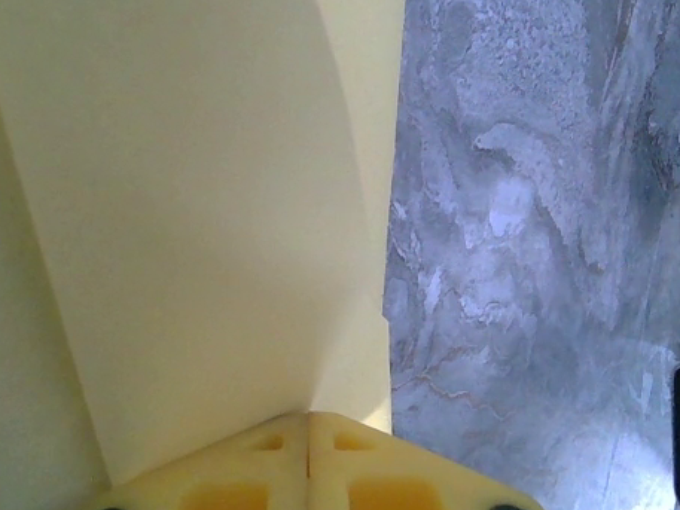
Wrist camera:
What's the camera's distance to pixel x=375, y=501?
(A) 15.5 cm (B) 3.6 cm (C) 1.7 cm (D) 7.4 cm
(D) 7.4 cm
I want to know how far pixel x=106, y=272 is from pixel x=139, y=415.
1.9 cm
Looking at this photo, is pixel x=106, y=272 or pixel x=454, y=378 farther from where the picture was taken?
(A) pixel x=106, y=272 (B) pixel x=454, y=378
(B) pixel x=454, y=378
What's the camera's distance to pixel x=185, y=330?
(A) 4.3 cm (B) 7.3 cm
(B) 7.3 cm
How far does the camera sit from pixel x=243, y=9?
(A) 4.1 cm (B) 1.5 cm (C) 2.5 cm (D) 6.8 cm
(D) 6.8 cm
